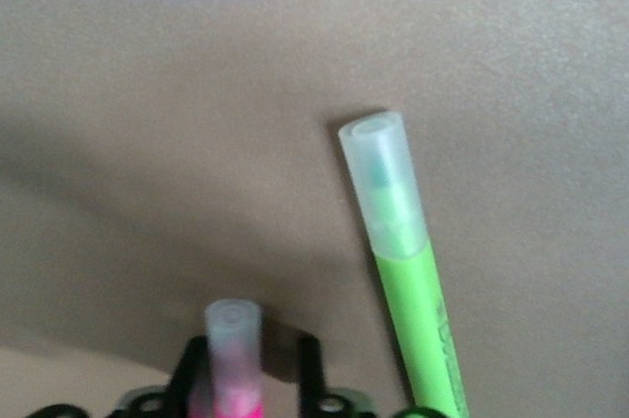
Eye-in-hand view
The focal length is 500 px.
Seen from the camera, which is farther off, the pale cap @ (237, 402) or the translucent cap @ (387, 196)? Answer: the pale cap
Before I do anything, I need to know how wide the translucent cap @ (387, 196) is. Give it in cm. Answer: about 1.5 cm
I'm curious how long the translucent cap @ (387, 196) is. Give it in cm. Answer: about 3.8 cm
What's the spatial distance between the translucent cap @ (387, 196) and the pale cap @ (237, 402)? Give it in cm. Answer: about 8.2 cm
